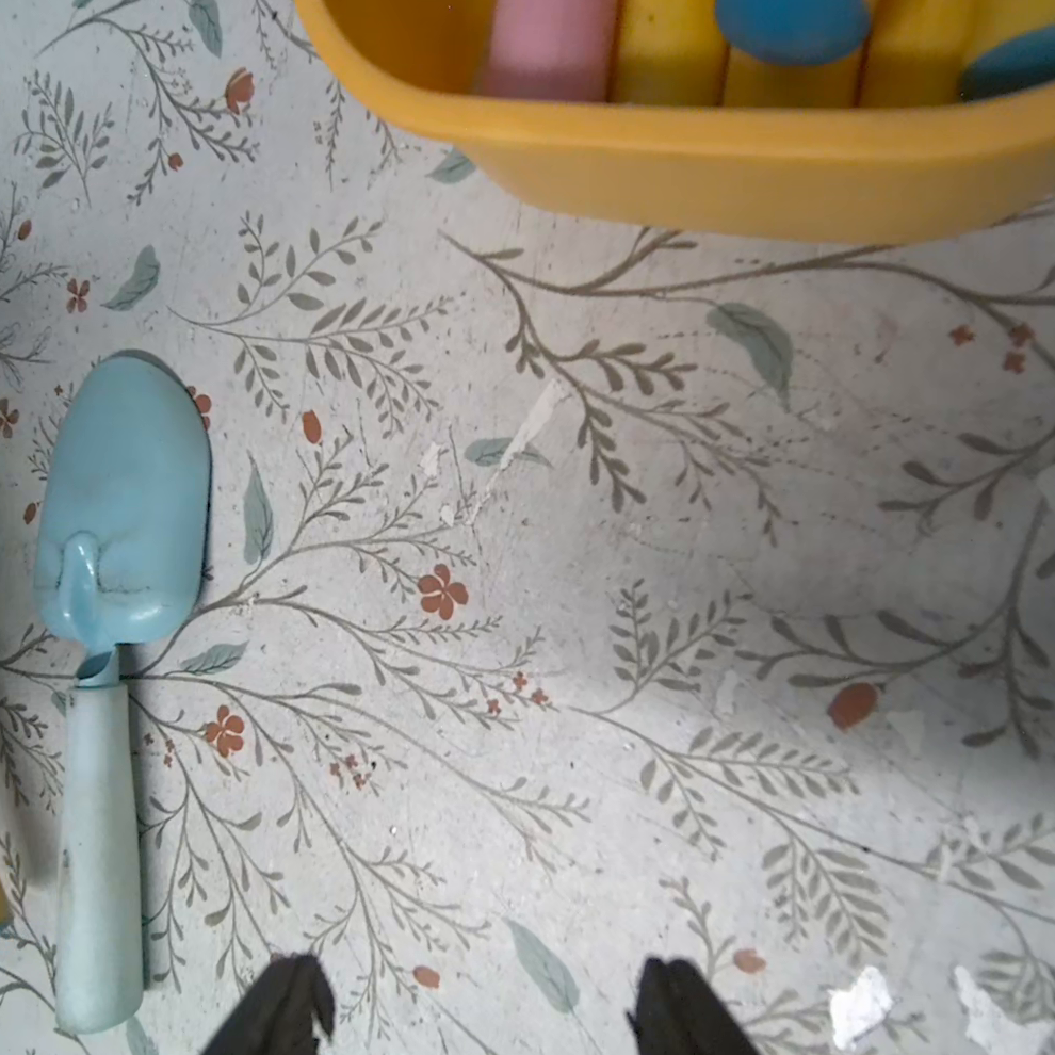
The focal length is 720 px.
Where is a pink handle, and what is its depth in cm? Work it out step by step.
Pixel: (577, 12)
Endpoints: (495, 22), (615, 35)
Span in pixels = √((615 - 495)² + (35 - 22)²) = 121 px
Actual span ≈ 2.4 cm
Distance = focal length · actual span / span in pixels = 720 · 2.4 / 121 = 14.3 cm
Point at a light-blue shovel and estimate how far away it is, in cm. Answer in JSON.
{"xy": [129, 474], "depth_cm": 22.8}
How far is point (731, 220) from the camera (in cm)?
14.5
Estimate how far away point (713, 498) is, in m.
0.170
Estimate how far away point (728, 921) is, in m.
0.170
